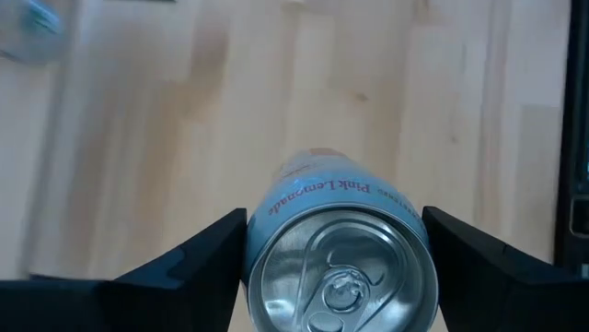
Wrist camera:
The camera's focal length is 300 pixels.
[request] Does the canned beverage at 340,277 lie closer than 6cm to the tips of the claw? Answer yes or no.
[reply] Yes
